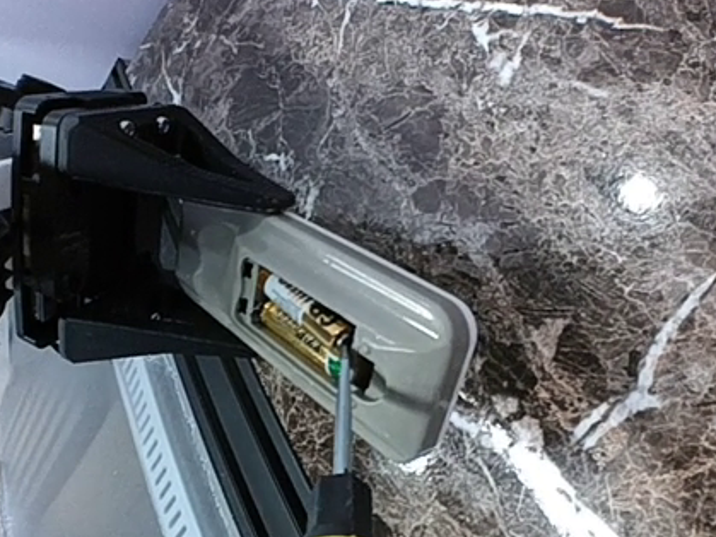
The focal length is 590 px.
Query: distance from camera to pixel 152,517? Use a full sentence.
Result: The range from the camera to pixel 152,517 is 13.2 inches.
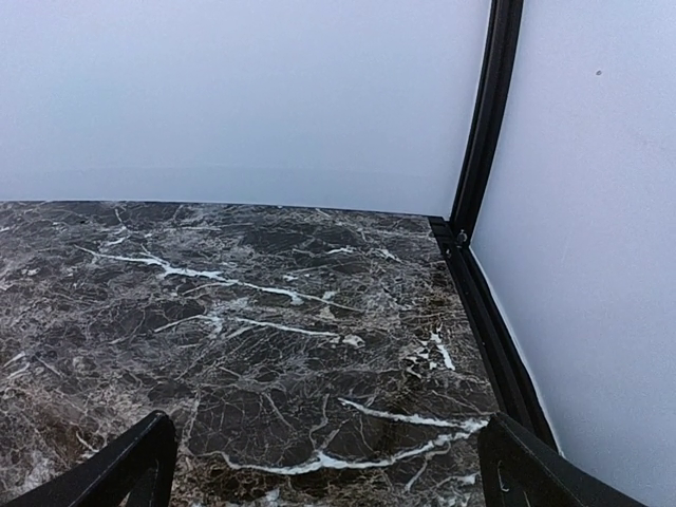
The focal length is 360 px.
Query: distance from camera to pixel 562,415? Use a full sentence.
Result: The range from the camera to pixel 562,415 is 9.2 inches.
